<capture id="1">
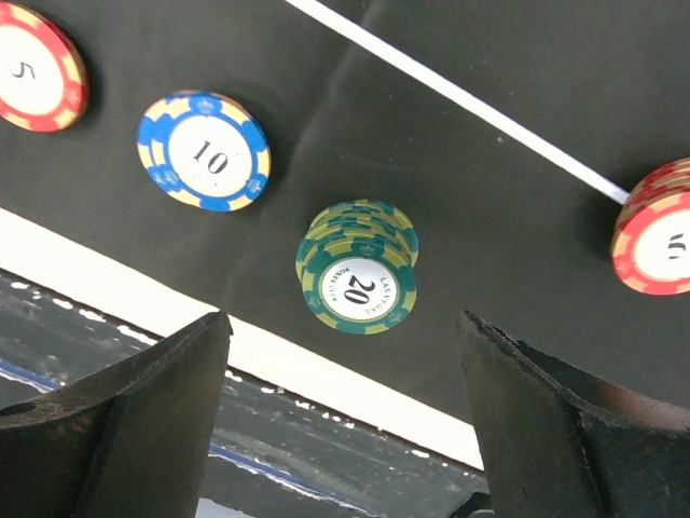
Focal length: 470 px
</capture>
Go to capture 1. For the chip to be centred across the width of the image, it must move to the right.
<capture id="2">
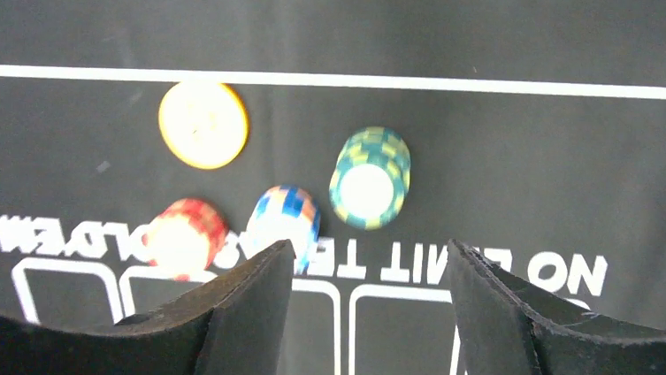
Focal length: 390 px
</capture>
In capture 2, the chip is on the left.
